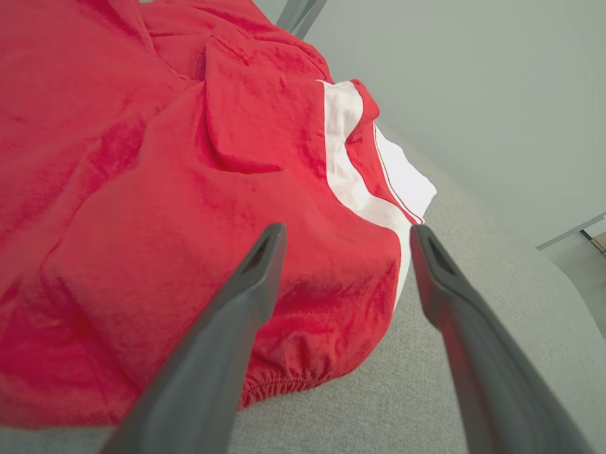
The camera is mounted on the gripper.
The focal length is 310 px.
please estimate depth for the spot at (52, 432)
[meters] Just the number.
0.121
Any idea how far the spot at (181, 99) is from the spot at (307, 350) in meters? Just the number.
0.140
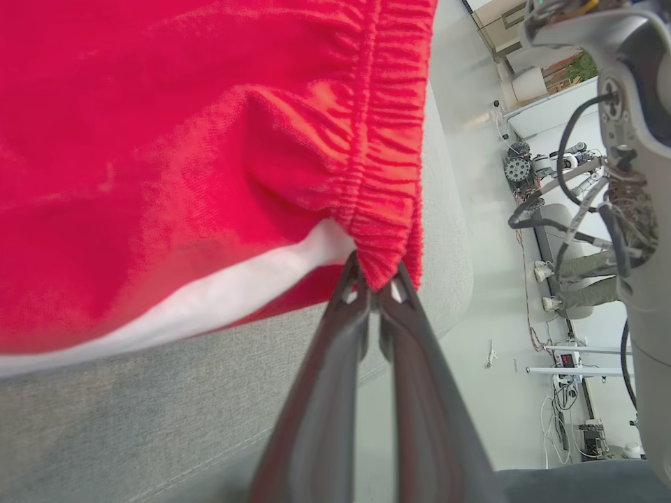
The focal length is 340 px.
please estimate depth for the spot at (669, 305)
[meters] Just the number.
0.134
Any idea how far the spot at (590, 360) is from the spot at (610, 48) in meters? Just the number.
2.938
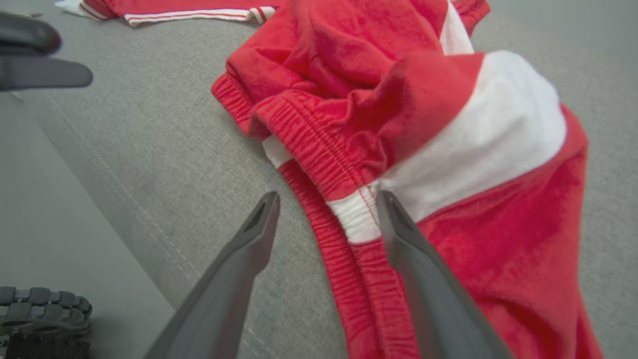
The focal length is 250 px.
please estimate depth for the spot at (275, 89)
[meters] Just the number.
0.128
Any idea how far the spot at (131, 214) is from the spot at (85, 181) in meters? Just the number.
0.060
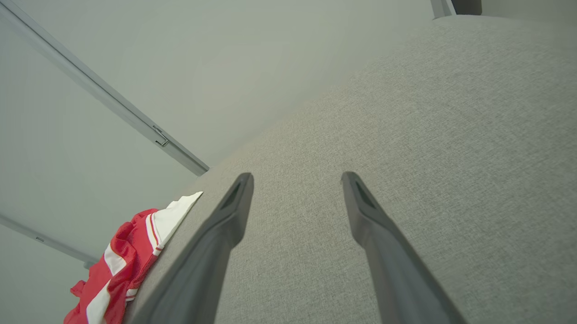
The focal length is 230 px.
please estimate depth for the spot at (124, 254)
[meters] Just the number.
0.394
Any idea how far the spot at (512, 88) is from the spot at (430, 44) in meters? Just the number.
0.161
